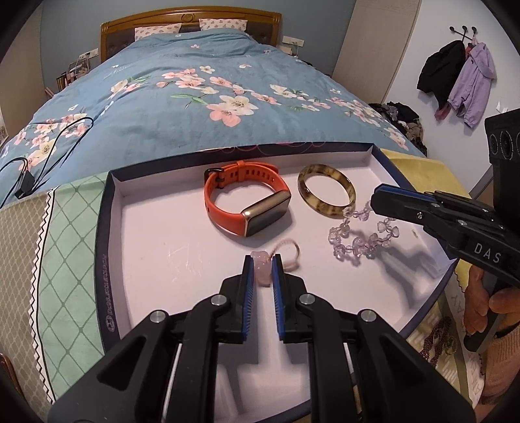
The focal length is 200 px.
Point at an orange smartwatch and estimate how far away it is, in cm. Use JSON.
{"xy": [255, 218], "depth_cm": 13.2}
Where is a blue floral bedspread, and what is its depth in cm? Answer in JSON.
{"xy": [172, 94], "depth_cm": 36.4}
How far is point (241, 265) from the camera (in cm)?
13.2
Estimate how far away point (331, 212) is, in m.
0.17
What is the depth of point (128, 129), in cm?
28.6
